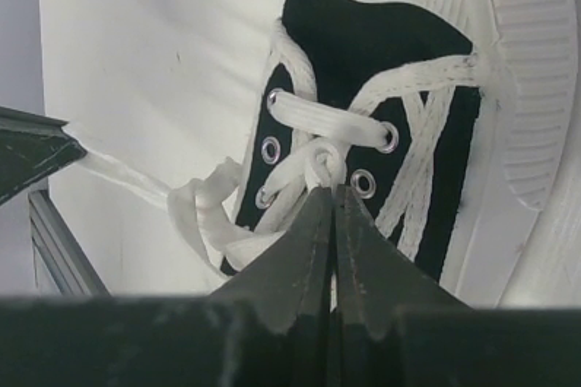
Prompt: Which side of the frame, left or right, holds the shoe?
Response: right

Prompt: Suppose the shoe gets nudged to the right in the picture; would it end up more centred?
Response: no

